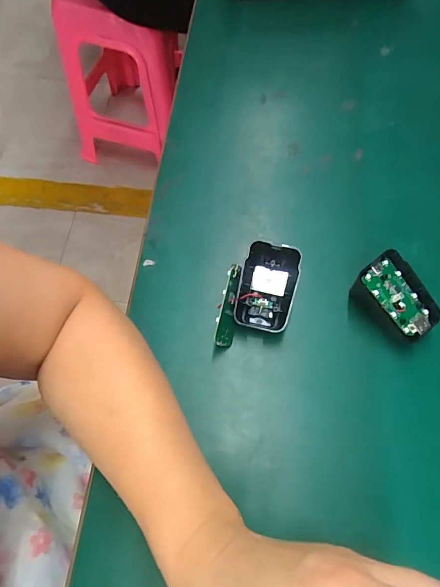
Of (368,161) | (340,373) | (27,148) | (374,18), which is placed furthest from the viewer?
(27,148)

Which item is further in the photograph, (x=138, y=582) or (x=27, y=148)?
(x=27, y=148)

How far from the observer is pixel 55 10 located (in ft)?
2.97

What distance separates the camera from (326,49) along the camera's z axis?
51.0 cm

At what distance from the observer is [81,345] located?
0.813ft

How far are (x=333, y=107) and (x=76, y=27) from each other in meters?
0.92

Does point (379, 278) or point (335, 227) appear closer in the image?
point (379, 278)

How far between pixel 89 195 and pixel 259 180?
1069 millimetres

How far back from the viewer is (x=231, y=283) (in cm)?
30.6

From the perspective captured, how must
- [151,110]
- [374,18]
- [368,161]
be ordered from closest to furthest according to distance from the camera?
1. [368,161]
2. [374,18]
3. [151,110]

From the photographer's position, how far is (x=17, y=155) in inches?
58.50

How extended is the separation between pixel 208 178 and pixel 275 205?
0.244 ft

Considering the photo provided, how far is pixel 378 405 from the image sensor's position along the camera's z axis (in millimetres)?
299

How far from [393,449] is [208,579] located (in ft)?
0.59

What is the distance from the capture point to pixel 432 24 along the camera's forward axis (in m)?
0.50

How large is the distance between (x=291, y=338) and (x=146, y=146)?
3.631ft

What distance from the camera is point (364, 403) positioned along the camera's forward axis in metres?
0.30

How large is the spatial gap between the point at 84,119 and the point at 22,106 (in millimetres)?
397

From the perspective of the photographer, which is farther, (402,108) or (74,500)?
(402,108)

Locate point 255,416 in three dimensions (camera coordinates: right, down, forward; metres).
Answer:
(0.027, 0.093, 0.295)

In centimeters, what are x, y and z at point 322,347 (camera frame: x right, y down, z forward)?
(8.5, 4.5, 32.2)

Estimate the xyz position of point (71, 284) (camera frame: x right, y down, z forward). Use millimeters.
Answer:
(-101, -6, 270)

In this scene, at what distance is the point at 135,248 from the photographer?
128.9cm
